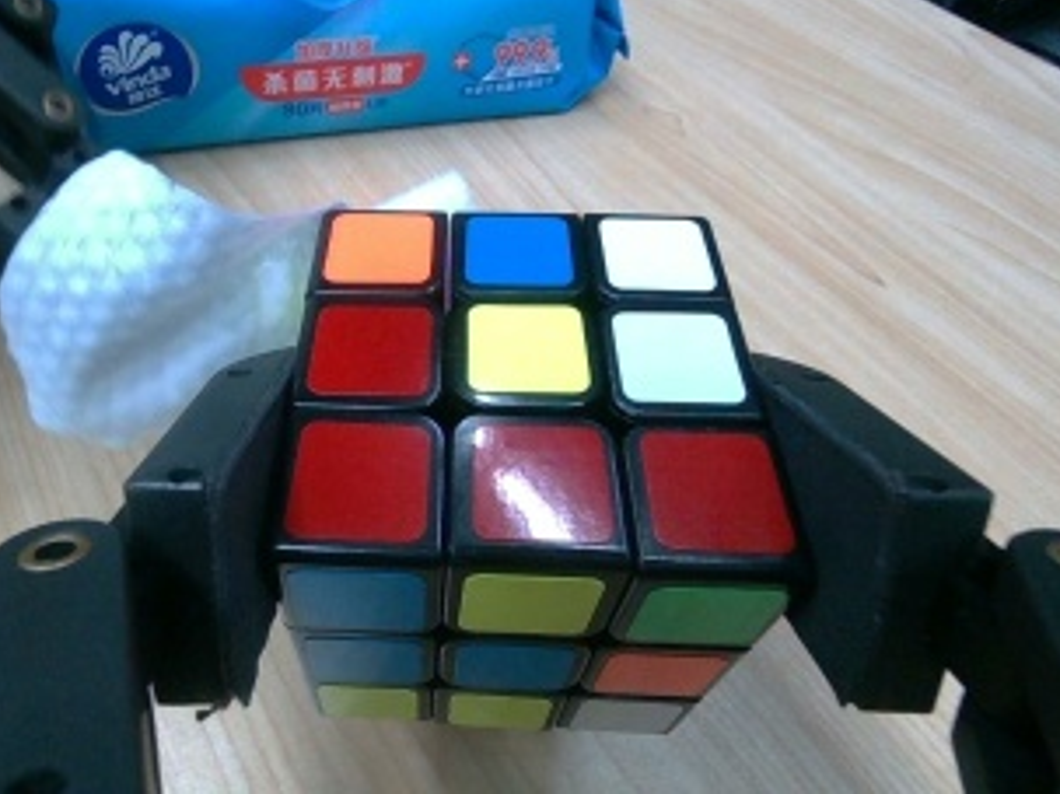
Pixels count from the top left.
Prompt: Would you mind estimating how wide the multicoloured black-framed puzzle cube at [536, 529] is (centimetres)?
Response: 4.9

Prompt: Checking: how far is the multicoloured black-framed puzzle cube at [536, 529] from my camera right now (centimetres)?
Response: 7.0

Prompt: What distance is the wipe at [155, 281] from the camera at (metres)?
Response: 0.113

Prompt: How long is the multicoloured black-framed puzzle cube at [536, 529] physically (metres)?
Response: 0.069

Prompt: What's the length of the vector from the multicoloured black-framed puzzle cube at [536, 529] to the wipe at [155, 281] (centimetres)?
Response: 7.3

